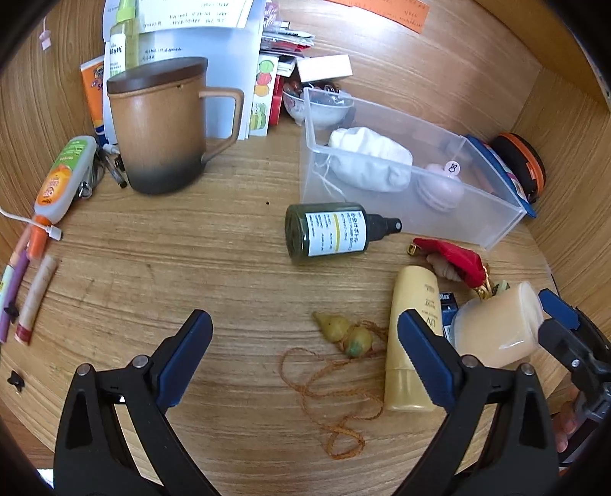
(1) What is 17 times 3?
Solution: 51
(2) If I'm looking through this camera, how far away is the small gourd charm at (x=344, y=332)? No need to be exact.
Solution: 0.13 metres
(3) Determine the distance from the green spray bottle at (x=328, y=233) to the bin at (x=497, y=221). No need to be exact.
Solution: 0.21 metres
(4) Is the green spray bottle at (x=328, y=233) further away from the camera than the bin at (x=497, y=221)?
Solution: No
(5) Distance of the brown lidded mug at (x=160, y=130) relative to the small gourd charm at (x=344, y=332)? No need to be exact.
Solution: 0.19 metres
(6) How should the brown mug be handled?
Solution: Keep it upright and grip it gently by the handle or body, in case there is liquid inside.
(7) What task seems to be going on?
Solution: Tidying up a cluttered desk
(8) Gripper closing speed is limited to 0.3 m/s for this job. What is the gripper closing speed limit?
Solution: 0.3 m/s
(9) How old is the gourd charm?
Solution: Can't tell from the photo
